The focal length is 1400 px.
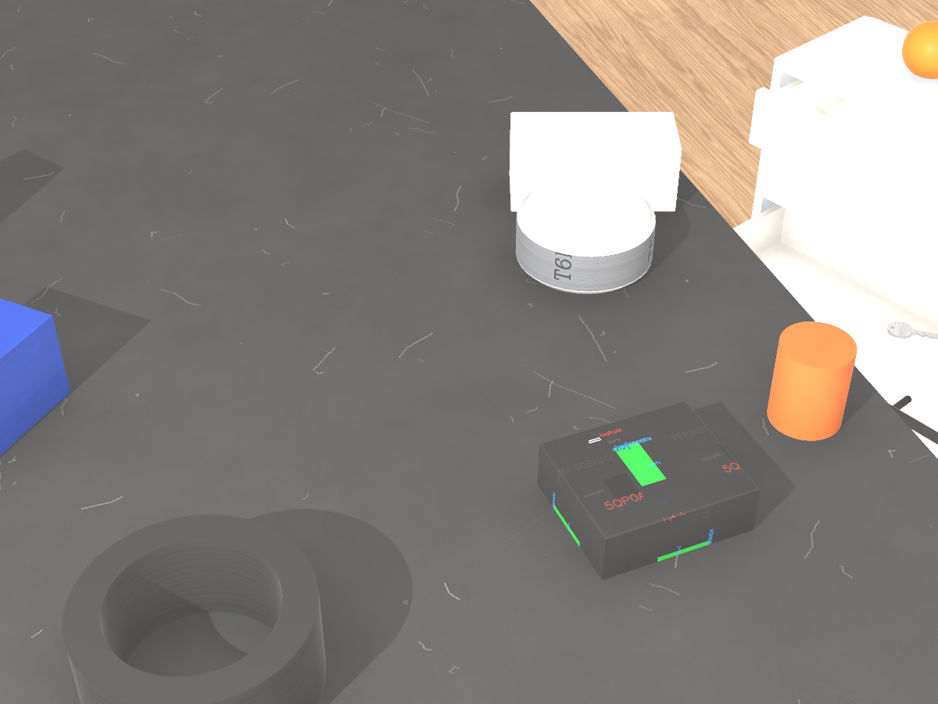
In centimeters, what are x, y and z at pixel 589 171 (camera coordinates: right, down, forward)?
(7.7, -11.6, 89.6)

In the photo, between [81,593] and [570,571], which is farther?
[570,571]

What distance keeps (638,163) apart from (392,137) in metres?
0.194

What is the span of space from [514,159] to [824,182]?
31.43 inches

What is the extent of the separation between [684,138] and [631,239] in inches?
59.91

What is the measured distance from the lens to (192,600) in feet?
2.103

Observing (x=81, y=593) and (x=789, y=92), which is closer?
(x=81, y=593)

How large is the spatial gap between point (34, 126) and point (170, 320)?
26.9 cm

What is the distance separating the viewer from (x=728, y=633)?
2.092ft

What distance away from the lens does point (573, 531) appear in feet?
2.237

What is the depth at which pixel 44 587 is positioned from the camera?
660mm

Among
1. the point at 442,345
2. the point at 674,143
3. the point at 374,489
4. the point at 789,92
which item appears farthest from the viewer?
the point at 789,92

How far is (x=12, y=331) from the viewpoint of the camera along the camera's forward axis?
2.383ft

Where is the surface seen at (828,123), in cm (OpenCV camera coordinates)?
(38.6, -24.5, 149.9)

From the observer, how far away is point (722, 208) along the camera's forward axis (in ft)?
6.997

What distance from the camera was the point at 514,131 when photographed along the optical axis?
0.901 m

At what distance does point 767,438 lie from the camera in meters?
0.742
